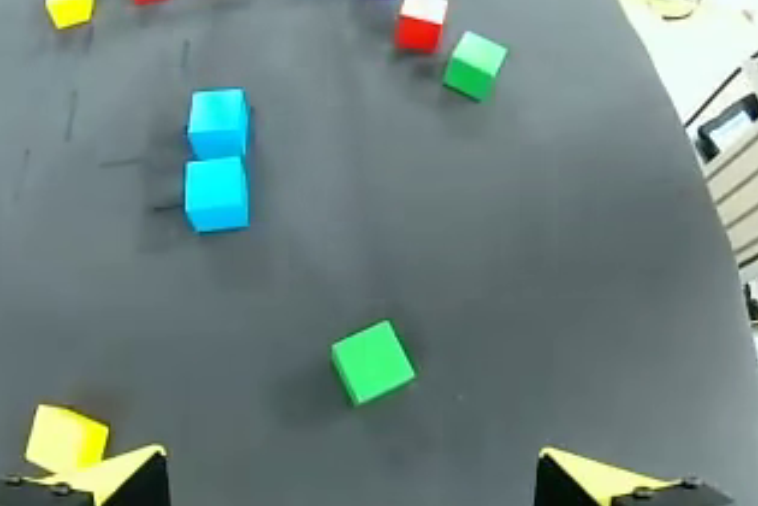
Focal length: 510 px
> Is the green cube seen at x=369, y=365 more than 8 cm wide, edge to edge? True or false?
false
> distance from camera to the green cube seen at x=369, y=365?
about 23.1 cm
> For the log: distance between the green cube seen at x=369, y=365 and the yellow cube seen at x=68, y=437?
about 15.1 cm
